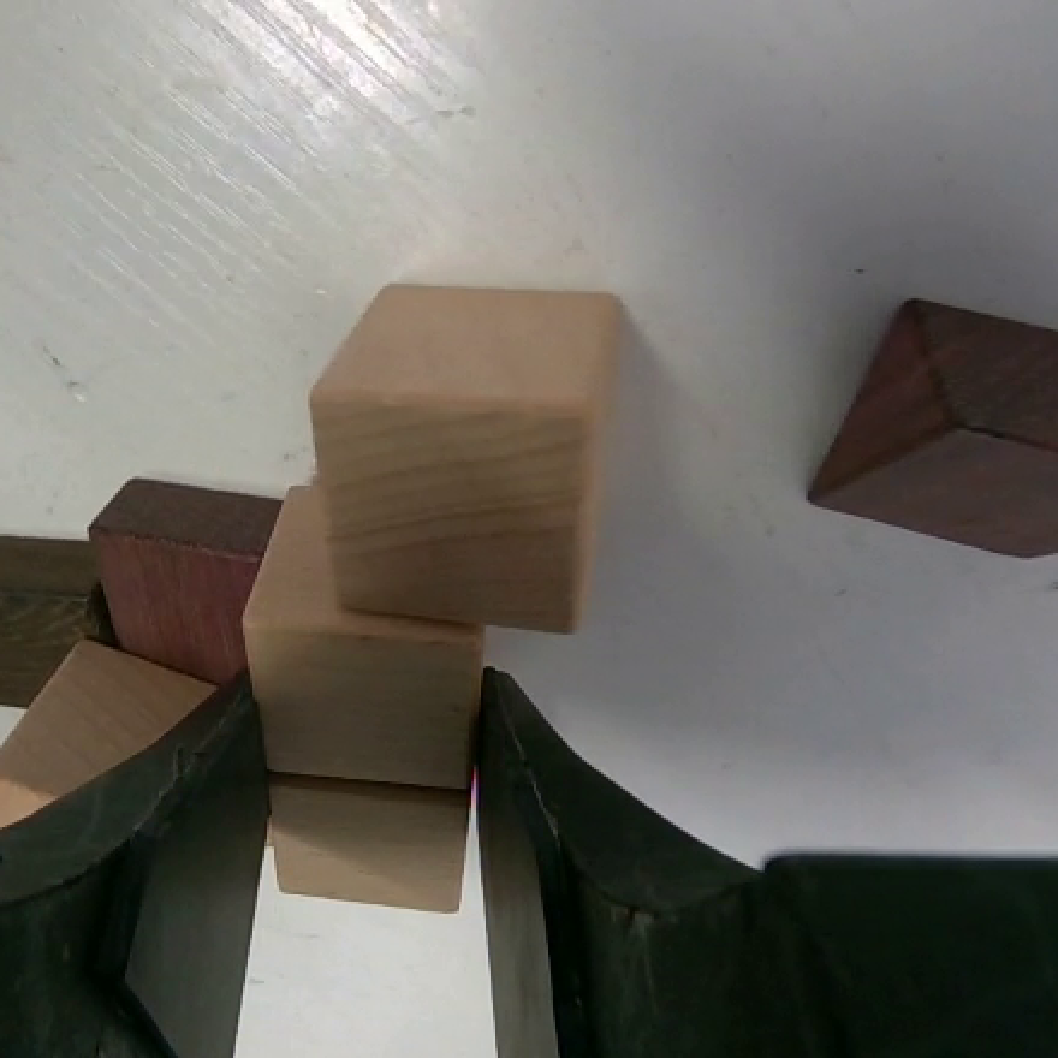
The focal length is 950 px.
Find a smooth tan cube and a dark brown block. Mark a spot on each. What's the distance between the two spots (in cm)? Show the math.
Smooth tan cube: pixel (462, 402), depth ≈ 9.5 cm
Dark brown block: pixel (996, 434), depth ≈ 8.8 cm
Gap in the image plane ≈ 5.0 cm
Depth gap = 9.5 - 8.8 = 0.7 cm
Straight-line distance = sqrt(gap in the image plane^2 + depth gap^2) = sqrt(5.0^2 + 0.7^2) = 5.0 cm
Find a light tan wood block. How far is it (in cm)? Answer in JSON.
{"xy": [109, 703], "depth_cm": 14.9}
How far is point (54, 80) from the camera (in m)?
0.114
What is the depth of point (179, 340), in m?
0.133
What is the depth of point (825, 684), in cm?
14.2
